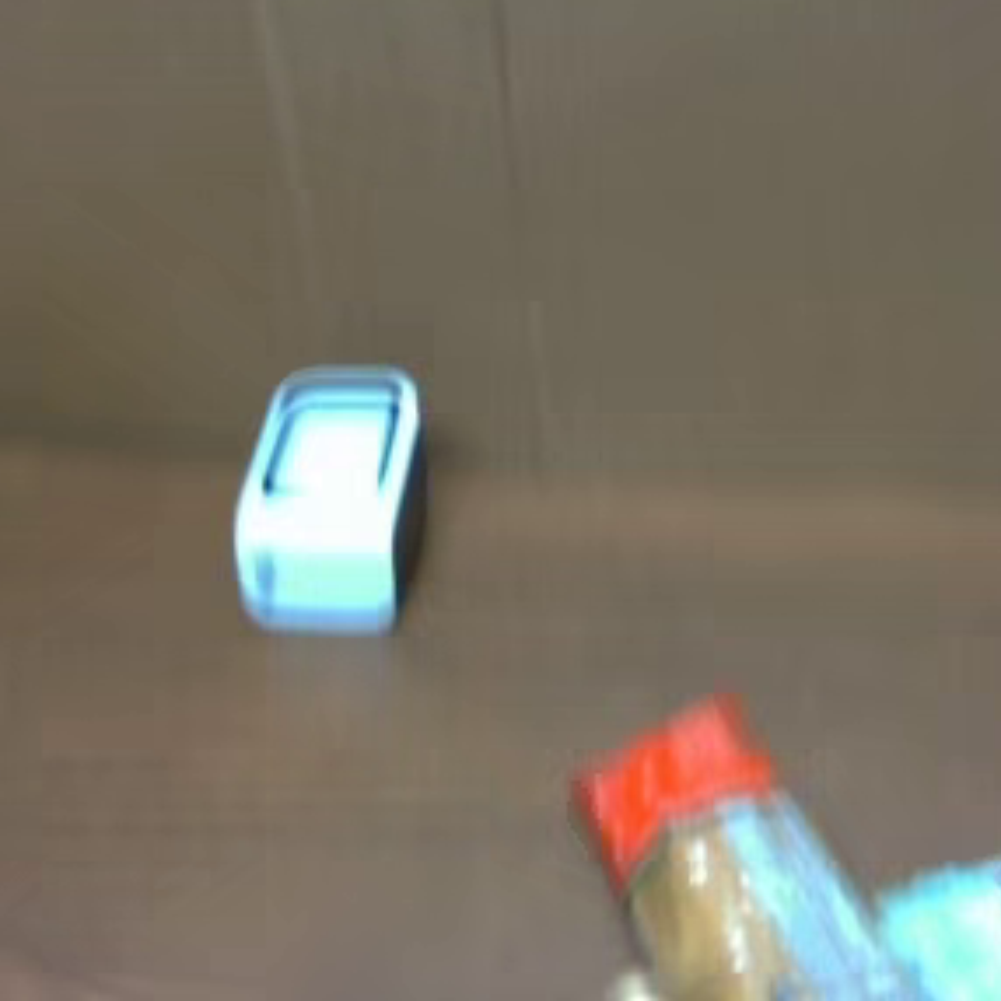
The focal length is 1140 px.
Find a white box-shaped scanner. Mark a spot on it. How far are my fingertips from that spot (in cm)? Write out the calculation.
Where the fingertips would meet: at (477, 783), depth ~ 9.5 cm
White box-shaped scanner: at (330, 495), depth ~ 62.3 cm
Ahead = object depth - fingertip depth = 62.3 - 9.5 = 52.8 cm
Right of the fingertips ~ -8.1 cm
Down from the fingertips ~ 3.6 cm
Distance = sqrt(ahead**2 + right**2 + down**2) = sqrt(52.8**2 + (-8.1)**2 + 3.6**2) = 53.5 cm
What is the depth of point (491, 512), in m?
0.712
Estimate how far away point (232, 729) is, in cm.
56.5
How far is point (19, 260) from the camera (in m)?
0.792
